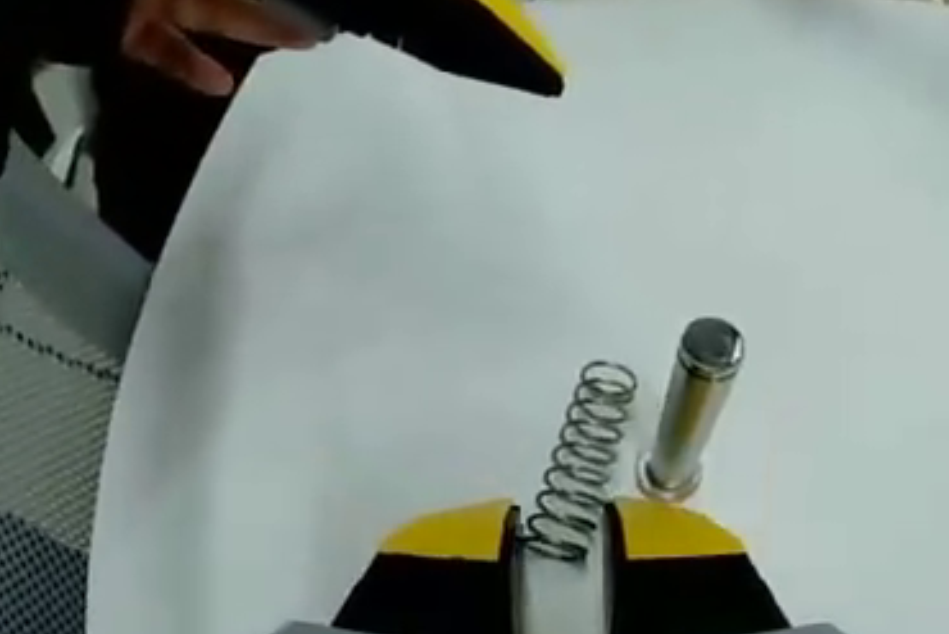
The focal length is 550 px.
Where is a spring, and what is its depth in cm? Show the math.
Position in the image: (580, 471)
Endpoints: (554, 450), (615, 472)
Size in the image = √((615 − 554)² + (472 − 450)²) = 65 px
Physical size ≈ 1.7 cm
Depth = focal length × physical size / size in the image = 550 × 1.7 / 65 = 14.4 cm
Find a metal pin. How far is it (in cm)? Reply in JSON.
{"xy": [711, 347], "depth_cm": 8.7}
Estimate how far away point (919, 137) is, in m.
0.240
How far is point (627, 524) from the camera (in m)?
0.095
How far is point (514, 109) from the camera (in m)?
0.262
